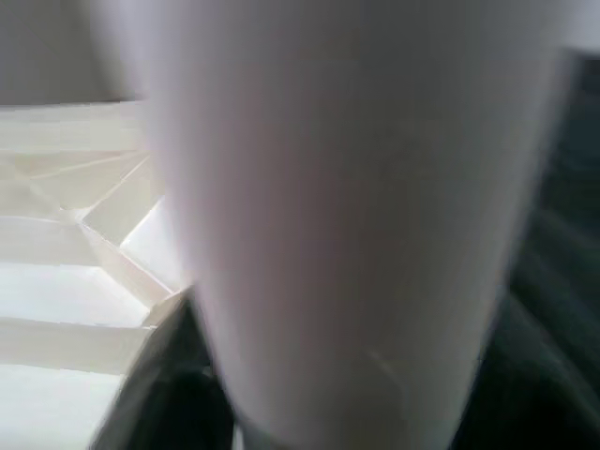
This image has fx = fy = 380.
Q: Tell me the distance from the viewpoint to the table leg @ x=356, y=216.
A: 5.2 centimetres.
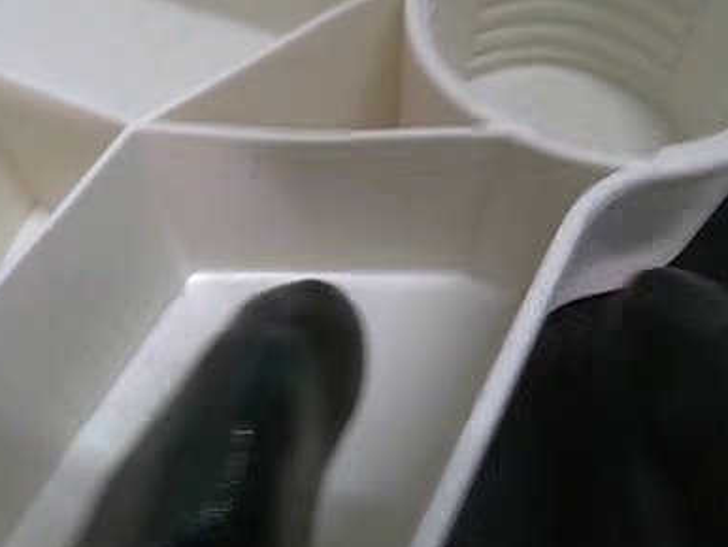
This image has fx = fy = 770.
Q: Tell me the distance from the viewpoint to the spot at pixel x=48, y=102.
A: 12.9 centimetres.
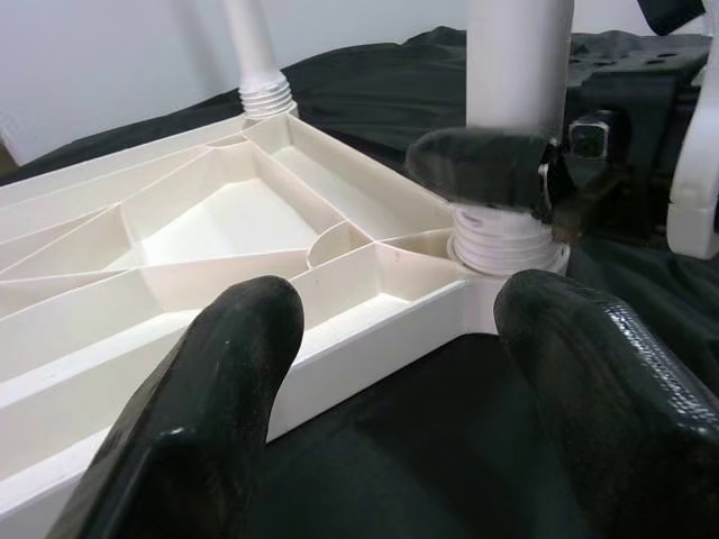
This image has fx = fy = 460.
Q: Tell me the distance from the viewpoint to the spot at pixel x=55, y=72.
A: 42.1 centimetres.
